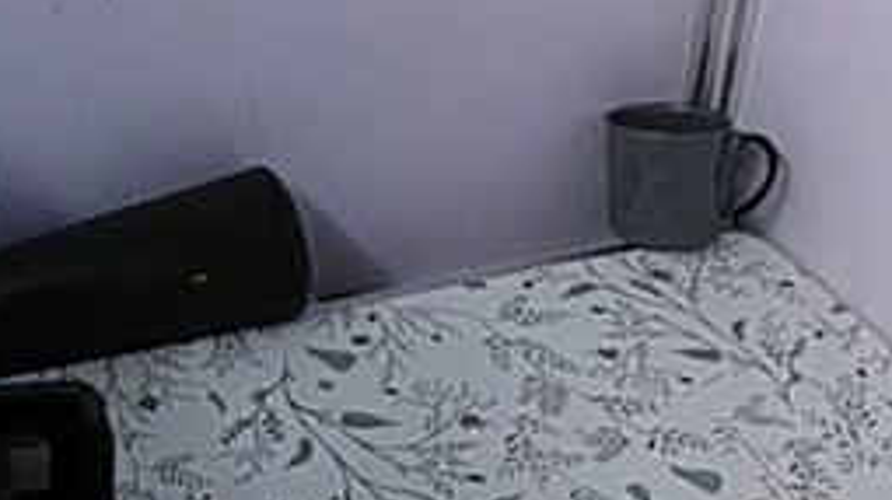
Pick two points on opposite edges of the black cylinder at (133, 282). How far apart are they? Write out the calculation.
Actual span: about 8.1 cm
Edges: (119, 212), (146, 346)
Span in pixels = sqrt((146 - 119)^2 + (346 - 212)^2) = 137 px
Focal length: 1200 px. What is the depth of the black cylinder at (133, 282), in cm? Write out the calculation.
Depth = focal length * actual span / span in pixels = 1200 * 8.1 / 137 = 70.9 cm
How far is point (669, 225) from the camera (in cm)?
80.8
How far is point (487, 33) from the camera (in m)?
0.76
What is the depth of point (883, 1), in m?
0.67
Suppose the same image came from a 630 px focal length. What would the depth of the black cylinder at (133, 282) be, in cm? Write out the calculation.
Depth = focal length * actual span / span in pixels = 630 * 8.1 / 137 = 37.2 cm
